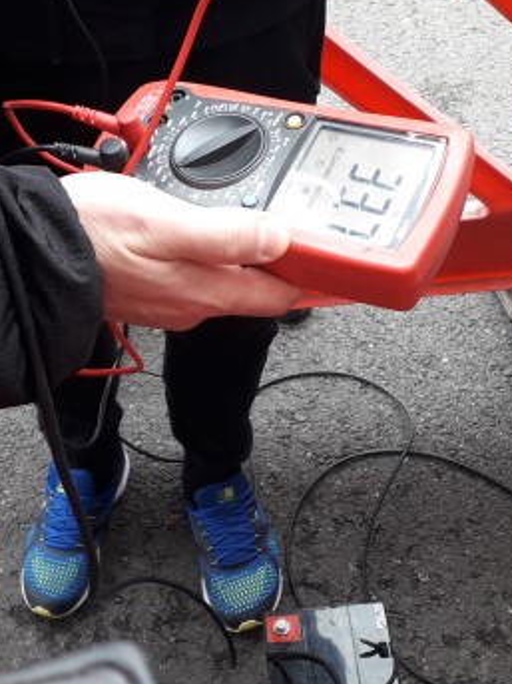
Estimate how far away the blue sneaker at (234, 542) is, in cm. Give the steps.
Edge pixels: (225, 480), (254, 629)
Physical span parallel to the image plane ≈ 22.2 cm
Apparent span = √((254 − 225)² + (629 − 480)²) = 152 px
Focal length ≈ 990 px
Distance = focal length × physical span ÷ apparent span = 990 × 22.2 ÷ 152 = 144.6 cm
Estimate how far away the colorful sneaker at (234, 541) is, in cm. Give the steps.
Edge pixels: (225, 480), (254, 629)
Physical span parallel to the image plane ≈ 22.2 cm
Apparent span = √((254 − 225)² + (629 − 480)²) = 152 px
Distance = focal length × physical span ÷ apparent span = 990 × 22.2 ÷ 152 = 144.6 cm
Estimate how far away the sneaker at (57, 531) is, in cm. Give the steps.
Edge pixels: (123, 450), (66, 616)
Physical span parallel to the image plane ≈ 26.3 cm
Apparent span = √((123 − 66)² + (616 − 450)²) = 176 px
Distance = focal length × physical span ÷ apparent span = 990 × 26.3 ÷ 176 = 147.9 cm
